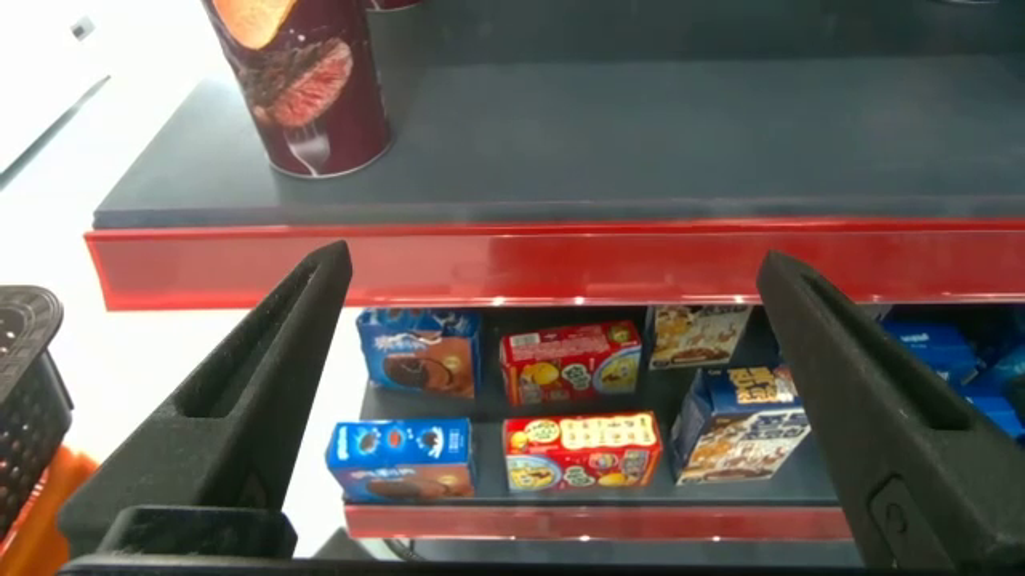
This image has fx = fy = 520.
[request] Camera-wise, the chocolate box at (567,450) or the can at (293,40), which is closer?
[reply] the can
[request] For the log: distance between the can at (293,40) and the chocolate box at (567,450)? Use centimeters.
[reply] around 38.3 centimetres
